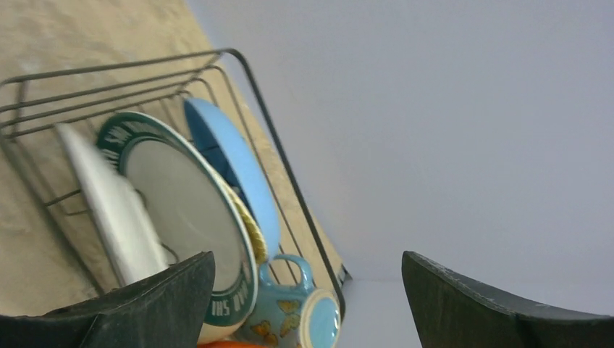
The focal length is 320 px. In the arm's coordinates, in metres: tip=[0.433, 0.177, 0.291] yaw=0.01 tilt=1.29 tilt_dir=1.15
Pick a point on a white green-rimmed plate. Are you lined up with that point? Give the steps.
White green-rimmed plate: at (148, 151)
Going straight down, the gripper lands at: (121, 267)
Error right in the picture ≈ -0.003 m
Error up in the picture ≈ 0.092 m
Picture right, in the arm's axes = (cos(yaw), sin(yaw)) = (cos(0.01), sin(0.01)) = (1.000, 0.010)
Picture up, in the arm's axes = (-sin(yaw), cos(yaw)) = (-0.010, 1.000)
Move = error right × picture right + error up × picture up = -0.003 × (1.000, 0.010) + 0.092 × (-0.010, 1.000) = (-0.004, 0.092) m
Target = tip + move = (0.433, 0.177) + (-0.004, 0.092) = (0.429, 0.269) m
Length of the move = √((-0.004)² + 0.092²) = 0.092 m
Lined up (within 0.02 m)? 0.092 ≥ 0.02, so no
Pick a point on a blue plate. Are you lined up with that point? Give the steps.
Blue plate: at (220, 144)
Going straight down, the gripper lands at: (121, 267)
Error right in the picture ≈ 0.032 m
Error up in the picture ≈ 0.099 m
Picture right, in the arm's axes = (cos(yaw), sin(yaw)) = (cos(0.01), sin(0.01)) = (1.000, 0.010)
Picture up, in the arm's axes = (-sin(yaw), cos(yaw)) = (-0.010, 1.000)
Move = error right × picture right + error up × picture up = 0.032 × (1.000, 0.010) + 0.099 × (-0.010, 1.000) = (0.031, 0.099) m
Target = tip + move = (0.433, 0.177) + (0.031, 0.099) = (0.464, 0.276) m
Length of the move = √(0.031² + 0.099²) = 0.104 m
Lined up (within 0.02 m)? 0.104 ≥ 0.02, so no
